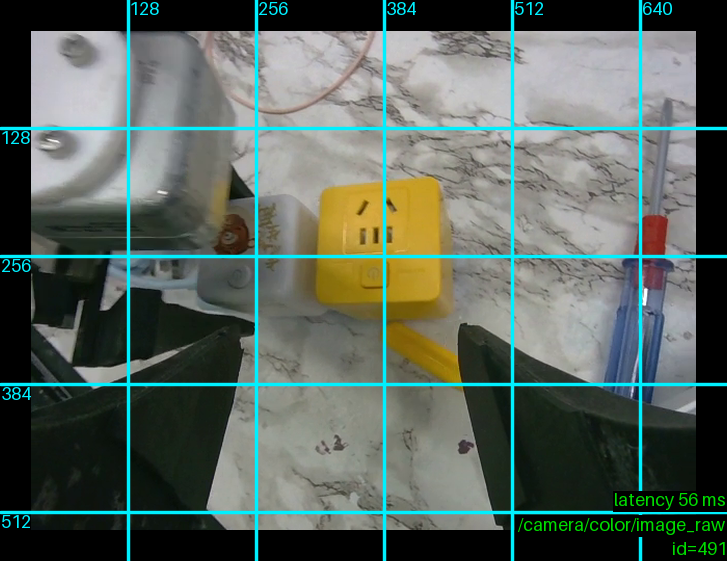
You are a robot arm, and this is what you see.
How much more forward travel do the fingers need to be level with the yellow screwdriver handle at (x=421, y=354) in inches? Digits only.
1.7

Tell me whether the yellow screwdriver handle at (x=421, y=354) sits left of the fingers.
No.

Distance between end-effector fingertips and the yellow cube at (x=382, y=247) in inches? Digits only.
2.1

